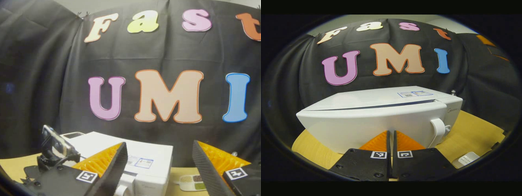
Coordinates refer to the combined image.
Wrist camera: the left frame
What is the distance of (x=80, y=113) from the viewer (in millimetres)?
874

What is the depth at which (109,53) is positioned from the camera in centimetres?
78.9

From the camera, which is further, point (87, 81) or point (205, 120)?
point (87, 81)

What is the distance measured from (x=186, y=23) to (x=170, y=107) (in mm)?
594

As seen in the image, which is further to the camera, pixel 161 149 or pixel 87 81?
pixel 87 81

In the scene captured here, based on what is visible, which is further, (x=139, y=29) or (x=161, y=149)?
(x=139, y=29)

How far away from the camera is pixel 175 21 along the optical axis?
616mm

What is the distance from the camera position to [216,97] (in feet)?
1.768

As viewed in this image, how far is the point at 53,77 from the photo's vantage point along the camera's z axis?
0.885 m

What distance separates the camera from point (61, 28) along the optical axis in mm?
850

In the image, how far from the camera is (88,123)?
2.782 ft

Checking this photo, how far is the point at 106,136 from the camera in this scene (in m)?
0.615

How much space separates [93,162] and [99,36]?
38.29 inches

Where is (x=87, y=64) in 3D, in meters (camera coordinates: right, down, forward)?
(-0.328, -0.270, 0.861)

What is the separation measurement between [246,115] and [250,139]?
189 millimetres

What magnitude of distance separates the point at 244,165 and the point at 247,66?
2.366ft

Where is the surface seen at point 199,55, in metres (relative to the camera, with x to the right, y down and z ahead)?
(0.363, -0.259, 0.566)
